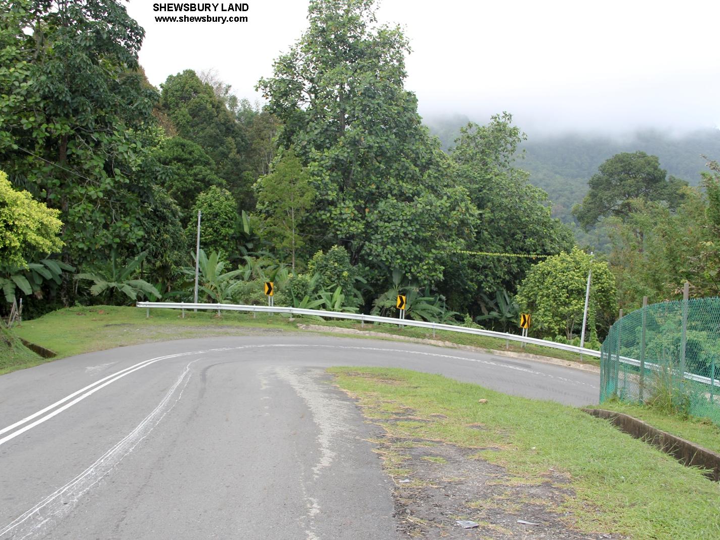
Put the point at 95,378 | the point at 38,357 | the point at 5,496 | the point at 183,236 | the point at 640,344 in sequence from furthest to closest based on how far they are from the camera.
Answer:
1. the point at 183,236
2. the point at 38,357
3. the point at 95,378
4. the point at 640,344
5. the point at 5,496

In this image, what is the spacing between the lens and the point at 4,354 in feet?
57.2

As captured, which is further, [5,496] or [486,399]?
[486,399]

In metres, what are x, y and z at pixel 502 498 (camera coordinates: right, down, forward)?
(1.25, 2.01, 5.83)

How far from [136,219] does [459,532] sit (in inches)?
839

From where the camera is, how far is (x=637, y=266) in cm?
3507

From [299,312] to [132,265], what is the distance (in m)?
8.43

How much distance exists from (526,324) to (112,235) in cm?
1826

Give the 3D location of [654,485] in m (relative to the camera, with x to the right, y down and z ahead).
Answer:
(2.67, 1.94, 5.98)

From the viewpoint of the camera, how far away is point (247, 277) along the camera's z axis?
1373 inches

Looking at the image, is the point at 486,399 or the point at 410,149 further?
the point at 410,149

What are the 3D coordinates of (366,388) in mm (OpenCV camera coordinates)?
(122, 2368, 13226)

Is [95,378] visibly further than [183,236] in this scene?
No

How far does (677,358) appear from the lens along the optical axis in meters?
9.35

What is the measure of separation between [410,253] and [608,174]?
133 ft

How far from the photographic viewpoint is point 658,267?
1096 inches

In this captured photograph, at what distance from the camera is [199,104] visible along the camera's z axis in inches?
2054

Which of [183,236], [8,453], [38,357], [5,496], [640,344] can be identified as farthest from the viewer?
[183,236]

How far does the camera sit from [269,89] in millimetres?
36123

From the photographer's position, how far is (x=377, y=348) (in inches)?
972

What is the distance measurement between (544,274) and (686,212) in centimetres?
806

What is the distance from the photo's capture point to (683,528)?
16.0ft

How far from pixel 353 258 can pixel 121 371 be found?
22591 mm
